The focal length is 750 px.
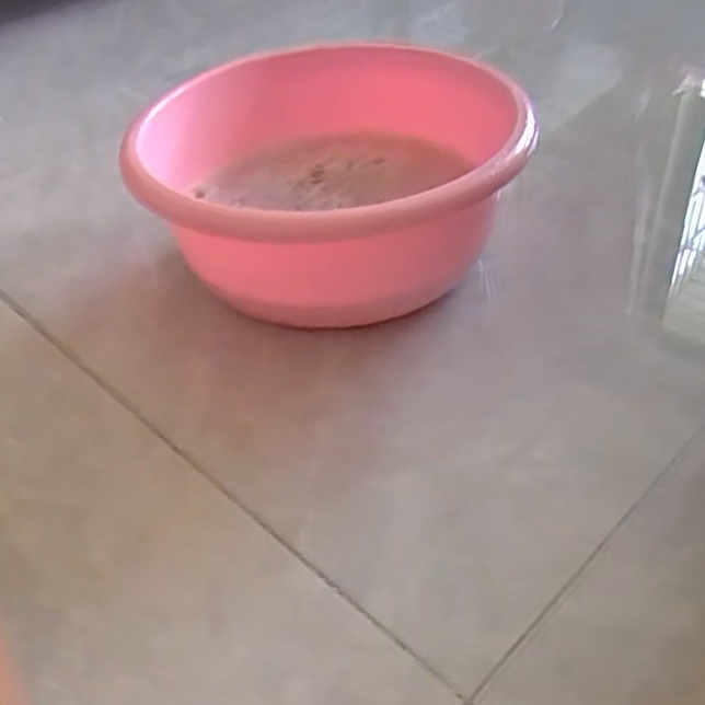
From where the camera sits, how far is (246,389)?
59.0 cm

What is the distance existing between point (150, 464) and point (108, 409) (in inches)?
3.03

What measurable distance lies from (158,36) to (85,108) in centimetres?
23.4

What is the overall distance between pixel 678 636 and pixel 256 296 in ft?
1.21

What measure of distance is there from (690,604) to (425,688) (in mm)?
160

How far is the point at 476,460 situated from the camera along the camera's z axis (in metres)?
0.52

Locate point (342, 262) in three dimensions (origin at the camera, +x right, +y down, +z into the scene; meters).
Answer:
(-0.007, -0.064, 0.530)

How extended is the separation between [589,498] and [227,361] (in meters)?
0.30

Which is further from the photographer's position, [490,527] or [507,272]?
[507,272]

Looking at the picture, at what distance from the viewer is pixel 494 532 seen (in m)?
0.48

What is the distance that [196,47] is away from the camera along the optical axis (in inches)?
48.85

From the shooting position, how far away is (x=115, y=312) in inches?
27.03

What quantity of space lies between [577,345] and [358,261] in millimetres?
204

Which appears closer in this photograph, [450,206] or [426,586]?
[426,586]

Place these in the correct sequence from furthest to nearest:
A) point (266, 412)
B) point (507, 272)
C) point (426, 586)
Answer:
point (507, 272) → point (266, 412) → point (426, 586)

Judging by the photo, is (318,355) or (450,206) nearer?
(450,206)

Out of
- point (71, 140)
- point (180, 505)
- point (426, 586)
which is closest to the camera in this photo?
point (426, 586)

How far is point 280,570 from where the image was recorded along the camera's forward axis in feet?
1.54

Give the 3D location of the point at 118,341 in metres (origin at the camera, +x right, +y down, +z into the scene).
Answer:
(-0.203, -0.010, 0.655)

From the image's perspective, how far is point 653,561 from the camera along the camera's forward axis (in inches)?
17.84

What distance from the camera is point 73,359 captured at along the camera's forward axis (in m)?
0.64

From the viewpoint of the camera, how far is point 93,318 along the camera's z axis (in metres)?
0.68

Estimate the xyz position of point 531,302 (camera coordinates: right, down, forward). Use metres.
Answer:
(0.158, -0.044, 0.664)
